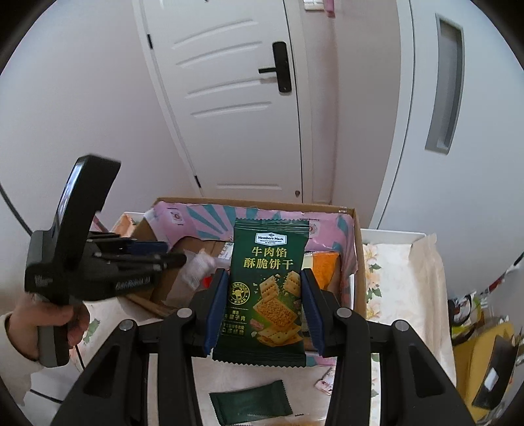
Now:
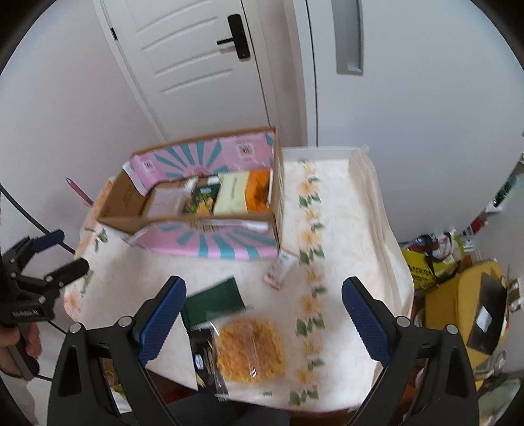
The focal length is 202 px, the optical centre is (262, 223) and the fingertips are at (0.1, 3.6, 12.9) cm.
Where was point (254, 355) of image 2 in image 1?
out of view
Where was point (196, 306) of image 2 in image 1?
[235, 406]
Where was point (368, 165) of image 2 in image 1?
[436, 258]
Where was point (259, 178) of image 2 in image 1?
[325, 263]
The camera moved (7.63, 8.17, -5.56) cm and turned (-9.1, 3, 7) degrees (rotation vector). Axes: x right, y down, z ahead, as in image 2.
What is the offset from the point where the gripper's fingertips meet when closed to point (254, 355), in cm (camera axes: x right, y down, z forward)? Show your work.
Match in image 1: out of view, so can't triangulate
Depth by eye ≈ 19.7 cm
Right of the camera ≈ -0.9 cm
Down from the camera ≈ 15.3 cm
From the fingertips = (right, down, depth) − fingertips = (-0.9, 15.3, 19.7) − (0.1, 3.6, 12.9) = (-1.0, 11.7, 6.8) cm
Between the fingers? no
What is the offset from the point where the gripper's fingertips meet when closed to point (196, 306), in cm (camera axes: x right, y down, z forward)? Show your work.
Match in image 1: (235, 406)
Lens distortion: too large to triangulate
Depth by eye ≈ 26.0 cm
Right of the camera ≈ -9.3 cm
Down from the camera ≈ 11.8 cm
From the fingertips = (right, down, depth) − fingertips = (-9.3, 11.8, 26.0) − (0.1, 3.6, 12.9) = (-9.4, 8.2, 13.1) cm
Between the fingers? no
